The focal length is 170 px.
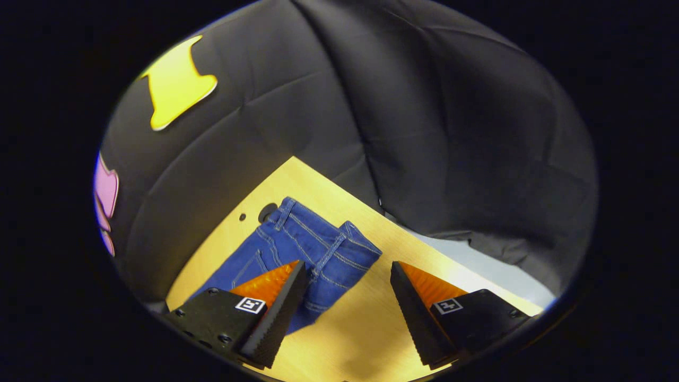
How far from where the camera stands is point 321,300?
15.5 centimetres

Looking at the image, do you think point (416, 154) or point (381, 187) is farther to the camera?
point (381, 187)

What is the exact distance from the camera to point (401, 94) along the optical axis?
33.3 centimetres

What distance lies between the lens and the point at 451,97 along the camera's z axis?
10.54 inches

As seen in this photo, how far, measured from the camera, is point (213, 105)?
206 mm

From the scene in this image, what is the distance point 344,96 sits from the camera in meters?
0.413

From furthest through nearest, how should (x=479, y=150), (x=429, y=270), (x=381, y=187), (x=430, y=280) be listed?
1. (x=381, y=187)
2. (x=479, y=150)
3. (x=429, y=270)
4. (x=430, y=280)

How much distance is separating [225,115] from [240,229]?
27.8 centimetres

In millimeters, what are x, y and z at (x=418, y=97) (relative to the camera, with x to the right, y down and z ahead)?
(191, -270, 317)

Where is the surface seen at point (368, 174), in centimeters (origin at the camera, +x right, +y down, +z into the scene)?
(10.5, -8.5, 61.4)

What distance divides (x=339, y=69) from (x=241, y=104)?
27.4 cm

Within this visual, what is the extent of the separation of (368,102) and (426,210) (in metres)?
0.492

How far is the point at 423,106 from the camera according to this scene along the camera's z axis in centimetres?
33.1

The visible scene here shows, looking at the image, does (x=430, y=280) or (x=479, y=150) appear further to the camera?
(x=479, y=150)

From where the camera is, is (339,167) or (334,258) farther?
(339,167)

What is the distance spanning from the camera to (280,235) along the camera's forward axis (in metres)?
0.228

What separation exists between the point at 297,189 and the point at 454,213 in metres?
0.565

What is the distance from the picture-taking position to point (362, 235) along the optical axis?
198 mm

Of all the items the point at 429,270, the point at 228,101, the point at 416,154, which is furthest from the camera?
the point at 416,154

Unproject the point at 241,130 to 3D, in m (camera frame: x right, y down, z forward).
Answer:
(-0.217, -0.160, 0.301)

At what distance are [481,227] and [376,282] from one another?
24.02 inches

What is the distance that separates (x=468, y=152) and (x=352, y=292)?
456 millimetres

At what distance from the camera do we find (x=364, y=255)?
17.9cm
